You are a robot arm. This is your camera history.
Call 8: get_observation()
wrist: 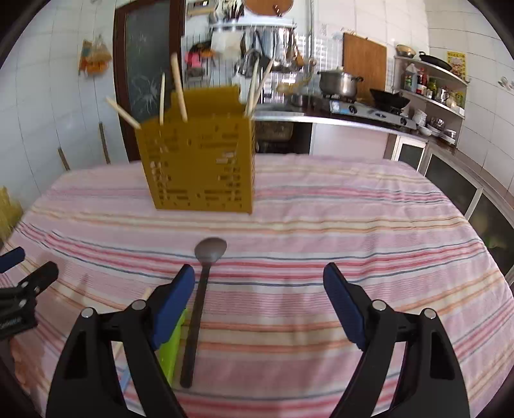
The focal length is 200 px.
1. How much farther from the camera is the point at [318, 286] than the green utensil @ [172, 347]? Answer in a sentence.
With the green utensil @ [172, 347] set to zero depth, the point at [318, 286] sits at 5.8 centimeters.
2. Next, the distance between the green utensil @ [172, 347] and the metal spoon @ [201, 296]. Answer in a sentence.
A string stretched from the green utensil @ [172, 347] to the metal spoon @ [201, 296] would measure 5.8 centimeters.
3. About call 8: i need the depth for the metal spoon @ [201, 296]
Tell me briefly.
The metal spoon @ [201, 296] sits 16.4 centimeters from the camera.
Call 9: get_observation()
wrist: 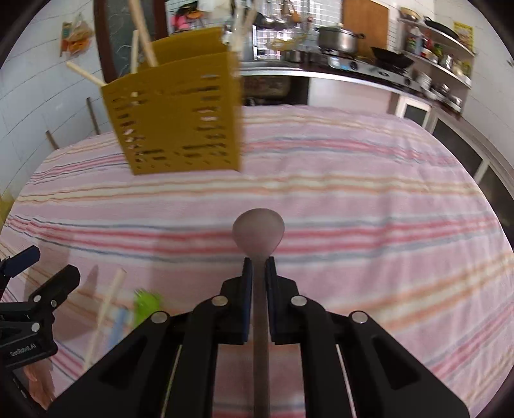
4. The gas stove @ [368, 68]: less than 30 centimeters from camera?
No.
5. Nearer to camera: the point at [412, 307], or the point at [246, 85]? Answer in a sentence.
Checking the point at [412, 307] against the point at [246, 85], the one with less depth is the point at [412, 307].
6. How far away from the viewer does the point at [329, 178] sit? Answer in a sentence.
The distance between the lens and the point at [329, 178] is 19.9 centimeters.
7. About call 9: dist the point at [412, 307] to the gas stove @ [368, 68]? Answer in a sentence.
In the real scene, the point at [412, 307] and the gas stove @ [368, 68] are separated by 115.6 centimeters, point to point.
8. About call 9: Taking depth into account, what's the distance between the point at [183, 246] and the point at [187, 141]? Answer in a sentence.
Going straight from the point at [183, 246] to the point at [187, 141] covers 11.2 centimeters.
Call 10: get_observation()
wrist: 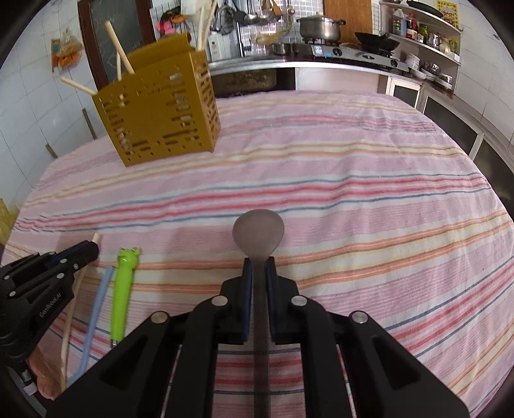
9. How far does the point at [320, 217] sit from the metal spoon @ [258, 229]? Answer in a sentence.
The direct distance between the metal spoon @ [258, 229] and the point at [320, 217] works out to 5.2 centimeters.
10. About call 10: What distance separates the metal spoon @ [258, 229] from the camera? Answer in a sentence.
The image puts the metal spoon @ [258, 229] at a depth of 14.2 centimeters.
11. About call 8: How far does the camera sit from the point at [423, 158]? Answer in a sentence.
The range from the camera to the point at [423, 158] is 100.4 centimeters.
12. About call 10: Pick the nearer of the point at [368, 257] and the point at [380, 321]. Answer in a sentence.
Looking at the point at [368, 257] and the point at [380, 321], what sits nearer the lens is the point at [380, 321].
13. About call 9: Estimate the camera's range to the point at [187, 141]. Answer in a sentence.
Measured from the camera, the point at [187, 141] is 19.3 centimeters away.
